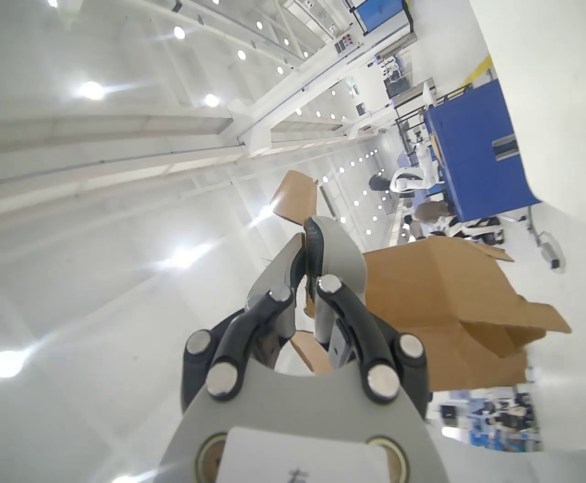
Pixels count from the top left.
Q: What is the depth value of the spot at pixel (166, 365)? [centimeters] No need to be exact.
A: about 313 cm
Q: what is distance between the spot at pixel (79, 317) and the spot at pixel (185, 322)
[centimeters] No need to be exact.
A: about 141 cm
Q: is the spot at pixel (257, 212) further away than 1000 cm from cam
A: no
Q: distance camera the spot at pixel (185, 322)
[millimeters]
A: about 3446 mm
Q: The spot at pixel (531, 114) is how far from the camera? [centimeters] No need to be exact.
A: about 42 cm
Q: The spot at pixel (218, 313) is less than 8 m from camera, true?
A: yes
